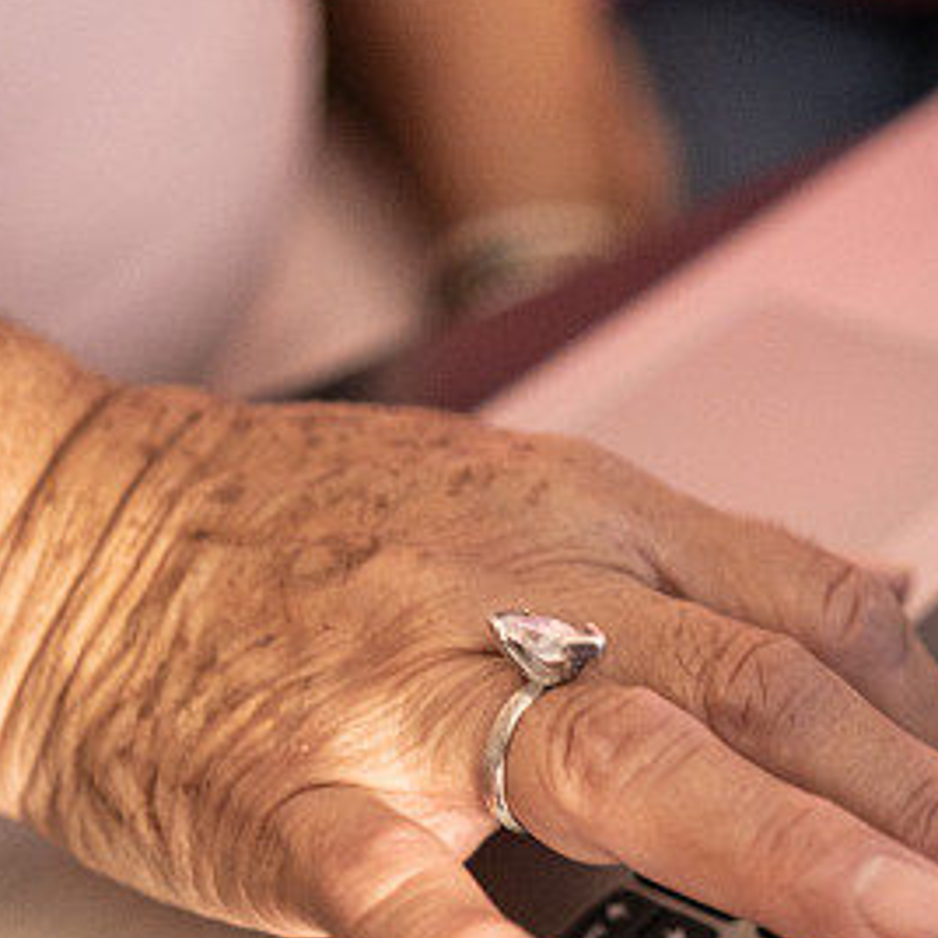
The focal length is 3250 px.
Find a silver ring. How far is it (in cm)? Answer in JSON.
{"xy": [540, 673], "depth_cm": 43.4}
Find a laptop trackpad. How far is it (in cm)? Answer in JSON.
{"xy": [817, 421], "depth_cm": 54.6}
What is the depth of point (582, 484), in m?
0.460
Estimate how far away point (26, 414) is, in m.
0.472
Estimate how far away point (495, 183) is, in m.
0.735
